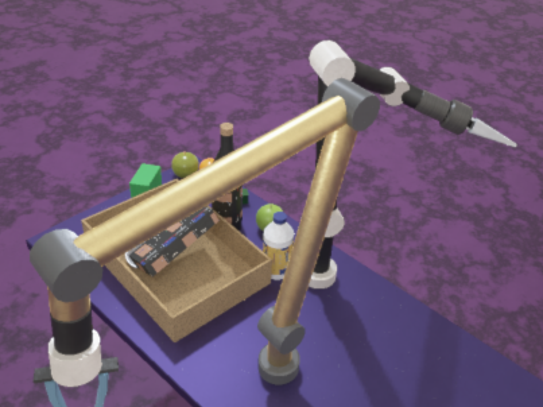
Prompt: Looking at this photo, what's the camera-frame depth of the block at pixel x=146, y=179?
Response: around 1.60 m

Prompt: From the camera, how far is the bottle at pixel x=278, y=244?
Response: around 1.38 m

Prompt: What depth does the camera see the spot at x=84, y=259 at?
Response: around 0.77 m

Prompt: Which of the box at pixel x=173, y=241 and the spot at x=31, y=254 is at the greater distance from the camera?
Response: the box at pixel x=173, y=241

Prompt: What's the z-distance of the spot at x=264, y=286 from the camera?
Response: around 1.44 m

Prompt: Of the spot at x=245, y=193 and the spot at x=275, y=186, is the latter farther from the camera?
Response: yes

